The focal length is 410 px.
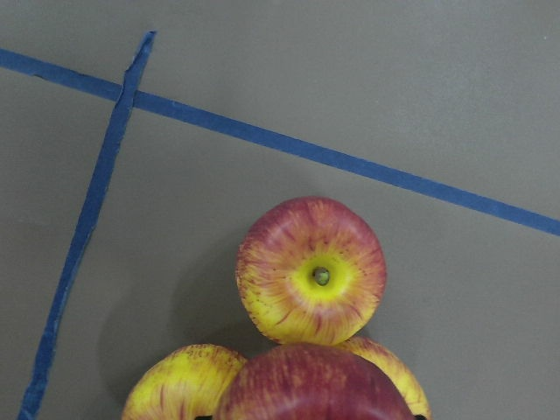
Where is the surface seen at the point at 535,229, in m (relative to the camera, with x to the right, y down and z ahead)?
(0.161, 0.011, 0.255)

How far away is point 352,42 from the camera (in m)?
0.241

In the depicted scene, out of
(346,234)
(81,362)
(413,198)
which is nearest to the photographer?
(346,234)

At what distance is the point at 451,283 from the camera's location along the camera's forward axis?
0.247 meters

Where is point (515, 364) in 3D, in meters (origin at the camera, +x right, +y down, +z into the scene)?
(0.147, 0.095, 0.252)

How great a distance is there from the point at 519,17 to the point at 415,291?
0.185m

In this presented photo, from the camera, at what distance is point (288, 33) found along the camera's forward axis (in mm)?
237

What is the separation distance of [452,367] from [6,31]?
12.58 inches

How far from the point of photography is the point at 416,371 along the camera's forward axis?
0.243m

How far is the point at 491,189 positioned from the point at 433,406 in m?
0.137

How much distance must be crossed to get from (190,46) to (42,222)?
4.97 inches

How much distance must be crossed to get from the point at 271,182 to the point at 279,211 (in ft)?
0.166

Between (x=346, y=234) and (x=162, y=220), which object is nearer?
(x=346, y=234)

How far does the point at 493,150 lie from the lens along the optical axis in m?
0.252

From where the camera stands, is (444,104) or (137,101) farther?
(444,104)

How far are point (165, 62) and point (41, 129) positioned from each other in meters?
0.077

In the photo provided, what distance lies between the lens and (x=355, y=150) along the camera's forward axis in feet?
0.789

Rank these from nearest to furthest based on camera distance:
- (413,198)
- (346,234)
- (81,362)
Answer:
(346,234) < (81,362) < (413,198)

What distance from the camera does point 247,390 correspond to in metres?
0.147

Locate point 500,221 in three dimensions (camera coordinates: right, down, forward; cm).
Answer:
(13.7, 0.6, 25.2)

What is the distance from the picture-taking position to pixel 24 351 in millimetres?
215

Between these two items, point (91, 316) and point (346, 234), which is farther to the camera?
point (91, 316)

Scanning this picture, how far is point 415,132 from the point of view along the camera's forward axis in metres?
0.246
